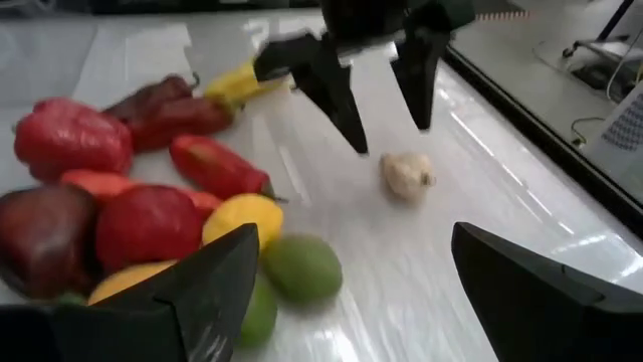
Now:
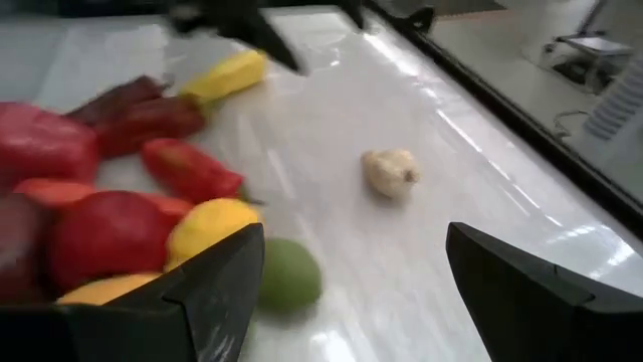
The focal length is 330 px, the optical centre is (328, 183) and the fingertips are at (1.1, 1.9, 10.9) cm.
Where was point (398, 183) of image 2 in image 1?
[415, 186]
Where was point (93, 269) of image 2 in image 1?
[134, 256]
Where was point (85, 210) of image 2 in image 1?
[126, 201]
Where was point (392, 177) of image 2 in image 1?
[409, 180]
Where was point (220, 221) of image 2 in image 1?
[247, 216]
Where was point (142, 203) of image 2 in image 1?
[176, 197]
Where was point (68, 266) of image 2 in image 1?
[111, 252]
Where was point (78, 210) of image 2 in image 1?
[119, 201]
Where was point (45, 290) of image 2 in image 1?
[90, 271]
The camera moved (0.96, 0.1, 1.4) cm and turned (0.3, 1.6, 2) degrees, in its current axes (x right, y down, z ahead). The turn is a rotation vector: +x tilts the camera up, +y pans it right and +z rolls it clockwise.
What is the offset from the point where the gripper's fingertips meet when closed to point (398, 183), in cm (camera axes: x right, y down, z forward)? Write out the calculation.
Same point in image 1: (415, 186)
Lens distortion: small
Corrected for the turn = (415, 186) rotated by (-0.3, -1.6, -2) degrees = (405, 185)
Shift in x = 405 - 398 = 7 px, too small to triangulate
Depth by eye ~ 30.2 cm
Right of the camera = (x - centre x) * depth / focal length = (398 - 328) * 30.2 / 330 = 6.4 cm
Down from the camera = (y - centre y) * depth / focal length = (183 - 183) * 30.2 / 330 = 0.0 cm
Offset = (right, down, depth) - fingertips = (6.4, 0.0, 30.2) - (1.1, 1.9, 10.9) = (5.3, -1.9, 19.3) cm
Between the fingers? no
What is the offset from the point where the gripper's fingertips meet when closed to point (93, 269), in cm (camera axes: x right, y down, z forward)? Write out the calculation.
Same point in image 1: (134, 256)
Lens distortion: small
Corrected for the turn = (134, 256) rotated by (-0.3, -1.6, -2) degrees = (124, 266)
Shift in x = 124 - 93 = 31 px
Pixels from centre = 124 - 328 = -204 px
Depth = (focal length * move right - pixels from centre * move ahead) / shift = (330 * 0.96 - (-204) * 1.4) / 31 = (316.8 - (-285.6)) / 31 = 602.4 / 31 = 19.4 cm
Right of the camera ~ -14.0 cm
Down from the camera ~ 5.2 cm
Offset = (right, down, depth) - fingertips = (-14.0, 5.2, 19.4) - (1.1, 1.9, 10.9) = (-15.1, 3.3, 8.5) cm
Between the fingers? no
